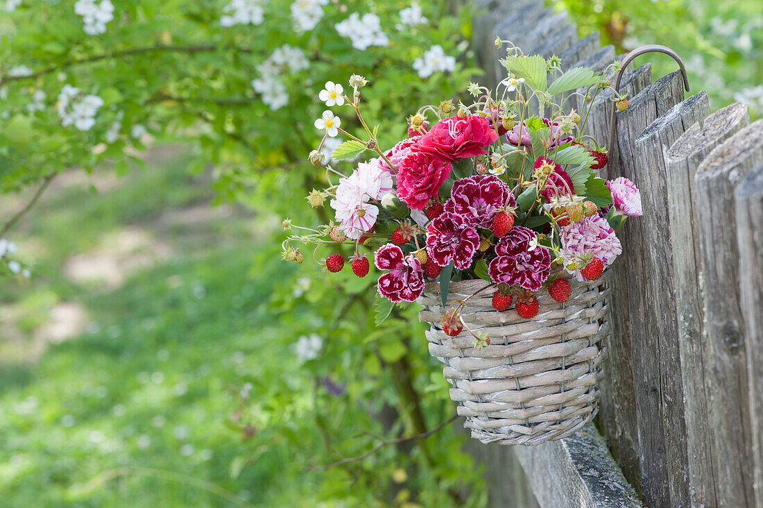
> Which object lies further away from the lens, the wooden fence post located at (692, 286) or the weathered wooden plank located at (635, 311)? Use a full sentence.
Comparing the wooden fence post located at (692, 286) with the weathered wooden plank located at (635, 311), the object at greater depth is the weathered wooden plank.
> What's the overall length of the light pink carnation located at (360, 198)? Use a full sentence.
The longest measurement of the light pink carnation located at (360, 198) is around 6.2 centimeters.
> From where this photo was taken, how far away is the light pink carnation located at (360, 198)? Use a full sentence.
Along the camera's viewing axis, the light pink carnation located at (360, 198) is 76.4 centimeters out.
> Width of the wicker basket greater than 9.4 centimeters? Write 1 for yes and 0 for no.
1
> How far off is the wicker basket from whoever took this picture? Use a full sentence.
The camera is separated from the wicker basket by 77.8 centimeters.
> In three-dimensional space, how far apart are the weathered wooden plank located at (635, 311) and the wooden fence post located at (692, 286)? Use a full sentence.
Measured point to point, the weathered wooden plank located at (635, 311) and the wooden fence post located at (692, 286) are 11.7 centimeters apart.
